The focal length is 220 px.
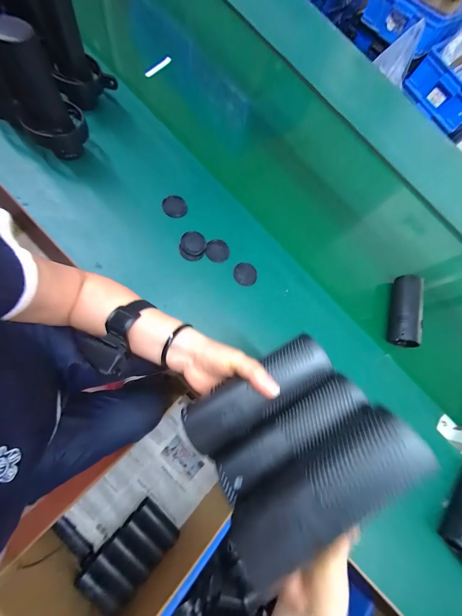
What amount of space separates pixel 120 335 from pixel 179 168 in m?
0.377

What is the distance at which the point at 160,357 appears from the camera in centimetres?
27.7

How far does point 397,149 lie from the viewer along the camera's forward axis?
1.160 meters

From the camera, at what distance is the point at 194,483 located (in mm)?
848

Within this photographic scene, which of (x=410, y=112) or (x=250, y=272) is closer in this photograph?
(x=250, y=272)

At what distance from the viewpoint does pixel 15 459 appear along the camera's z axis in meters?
0.221

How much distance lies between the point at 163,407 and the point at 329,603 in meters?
0.536

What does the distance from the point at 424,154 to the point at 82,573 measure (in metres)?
2.158

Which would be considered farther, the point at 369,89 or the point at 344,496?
the point at 369,89

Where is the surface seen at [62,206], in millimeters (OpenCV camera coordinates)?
(-329, -198, 430)

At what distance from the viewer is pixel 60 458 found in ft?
1.440

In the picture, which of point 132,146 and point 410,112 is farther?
point 410,112

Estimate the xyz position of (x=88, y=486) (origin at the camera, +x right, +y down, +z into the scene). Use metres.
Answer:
(-0.397, 0.498, 0.616)

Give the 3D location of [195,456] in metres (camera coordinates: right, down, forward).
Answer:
(-0.139, 0.578, 0.856)

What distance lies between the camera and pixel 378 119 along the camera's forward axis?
109.0cm

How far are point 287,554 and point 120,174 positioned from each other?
602 millimetres

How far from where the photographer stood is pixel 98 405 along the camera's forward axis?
1.700ft

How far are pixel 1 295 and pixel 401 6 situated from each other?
223.2 centimetres

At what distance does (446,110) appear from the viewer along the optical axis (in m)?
1.288

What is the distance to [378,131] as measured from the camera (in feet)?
3.731

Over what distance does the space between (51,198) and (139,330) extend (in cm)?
36.7

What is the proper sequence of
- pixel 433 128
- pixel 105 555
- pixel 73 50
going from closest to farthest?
pixel 73 50
pixel 105 555
pixel 433 128

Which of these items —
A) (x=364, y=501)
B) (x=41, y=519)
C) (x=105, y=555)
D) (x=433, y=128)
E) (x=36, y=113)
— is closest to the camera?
(x=364, y=501)
